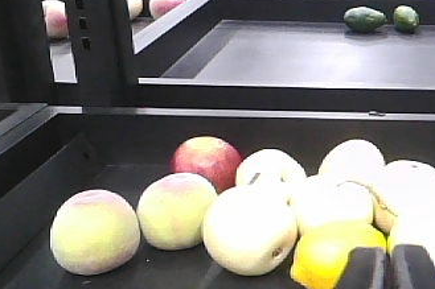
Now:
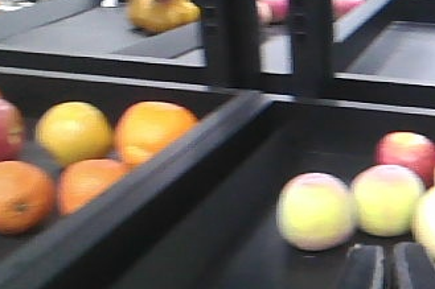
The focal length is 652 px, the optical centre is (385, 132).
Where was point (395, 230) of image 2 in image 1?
[186, 242]
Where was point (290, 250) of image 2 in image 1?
[65, 276]
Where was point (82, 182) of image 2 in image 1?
out of view
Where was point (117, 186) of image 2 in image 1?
out of view
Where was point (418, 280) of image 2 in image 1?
on the gripper
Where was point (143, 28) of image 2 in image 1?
out of view
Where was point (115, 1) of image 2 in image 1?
out of view
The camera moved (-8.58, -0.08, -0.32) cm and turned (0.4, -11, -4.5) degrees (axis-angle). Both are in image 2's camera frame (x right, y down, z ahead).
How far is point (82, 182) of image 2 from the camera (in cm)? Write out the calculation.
Match in image 1: out of view, so can't triangulate
Depth ~ 65.1 cm
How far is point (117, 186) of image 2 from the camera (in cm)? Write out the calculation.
Match in image 1: out of view, so can't triangulate
Depth ~ 63.0 cm
